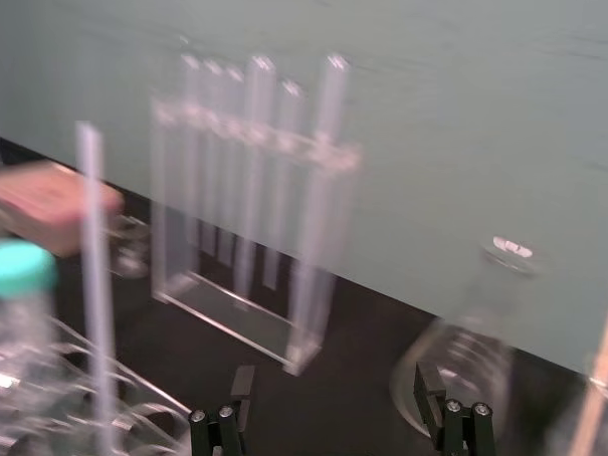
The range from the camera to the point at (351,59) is 0.640 m.
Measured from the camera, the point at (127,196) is 0.578 m away.
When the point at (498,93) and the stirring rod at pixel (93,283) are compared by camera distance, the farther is the point at (498,93).
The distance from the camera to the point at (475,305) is 0.264 m.
